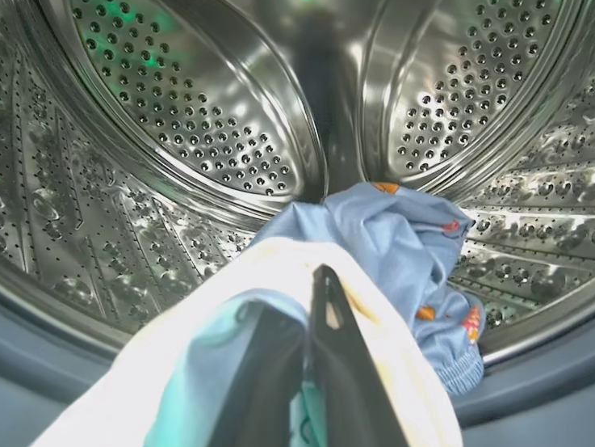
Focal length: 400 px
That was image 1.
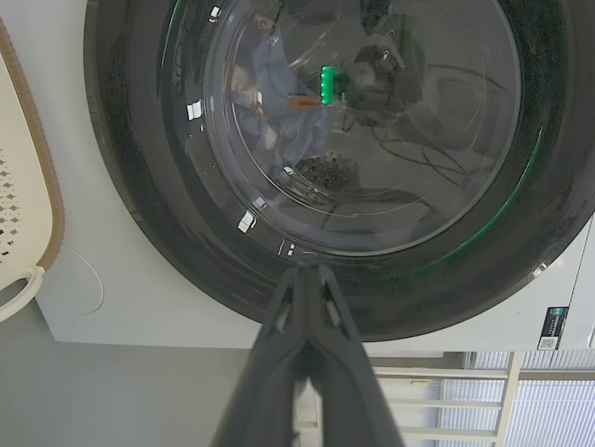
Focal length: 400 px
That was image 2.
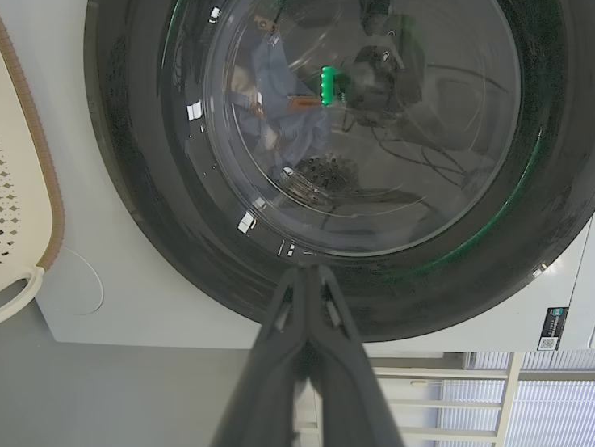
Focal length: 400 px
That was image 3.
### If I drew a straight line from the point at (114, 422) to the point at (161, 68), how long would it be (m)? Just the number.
0.656

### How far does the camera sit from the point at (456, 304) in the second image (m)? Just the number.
0.382

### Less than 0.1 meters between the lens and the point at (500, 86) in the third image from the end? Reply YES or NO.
NO.

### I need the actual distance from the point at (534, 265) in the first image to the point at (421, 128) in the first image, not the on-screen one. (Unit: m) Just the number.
0.171

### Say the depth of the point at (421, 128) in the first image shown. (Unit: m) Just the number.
0.394

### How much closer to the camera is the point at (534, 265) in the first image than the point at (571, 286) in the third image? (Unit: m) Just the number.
0.092

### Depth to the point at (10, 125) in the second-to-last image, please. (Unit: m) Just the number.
0.390

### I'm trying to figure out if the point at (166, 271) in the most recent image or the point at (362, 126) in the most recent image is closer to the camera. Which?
point at (362, 126) in the most recent image

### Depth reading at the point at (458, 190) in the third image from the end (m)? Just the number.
0.411

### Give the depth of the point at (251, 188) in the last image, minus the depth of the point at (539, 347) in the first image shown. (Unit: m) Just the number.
0.234

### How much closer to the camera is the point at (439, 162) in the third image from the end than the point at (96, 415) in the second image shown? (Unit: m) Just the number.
0.259

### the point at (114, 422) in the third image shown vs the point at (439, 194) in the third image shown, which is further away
point at (114, 422) in the third image shown

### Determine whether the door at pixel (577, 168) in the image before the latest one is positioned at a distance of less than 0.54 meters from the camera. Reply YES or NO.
YES.

